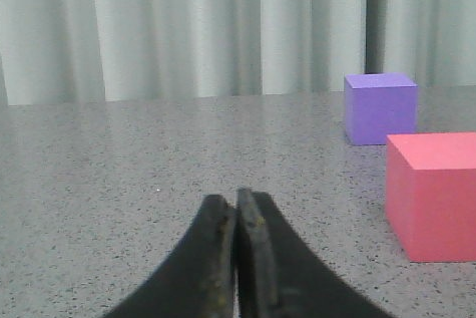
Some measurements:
How much is the width of the purple block @ column 381, row 106?
I'd say 0.068 m.

Give me the range from the camera to the pinkish-red block @ column 454, row 195.
Estimated at 0.284 m.

